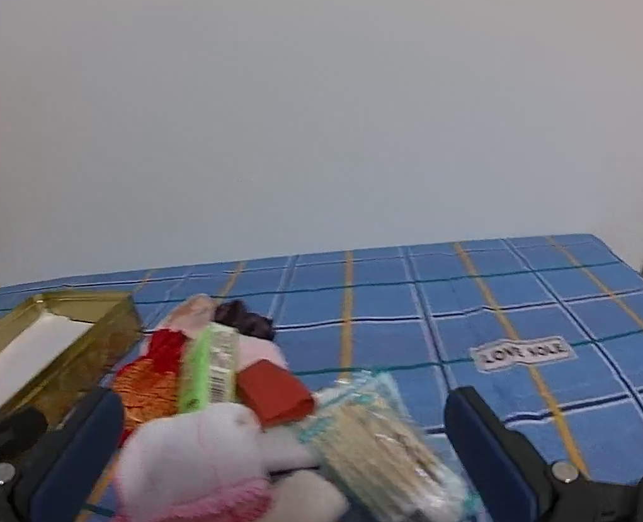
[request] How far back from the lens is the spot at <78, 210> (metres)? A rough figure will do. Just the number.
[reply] 0.54
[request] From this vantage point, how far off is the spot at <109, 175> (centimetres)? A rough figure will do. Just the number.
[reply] 52
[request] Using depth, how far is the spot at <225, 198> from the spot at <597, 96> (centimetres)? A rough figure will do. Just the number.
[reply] 59
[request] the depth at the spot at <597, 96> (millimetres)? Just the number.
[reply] 441
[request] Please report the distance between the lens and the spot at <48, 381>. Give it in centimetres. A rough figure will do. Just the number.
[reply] 26
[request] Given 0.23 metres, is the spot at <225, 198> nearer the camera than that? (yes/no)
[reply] No.
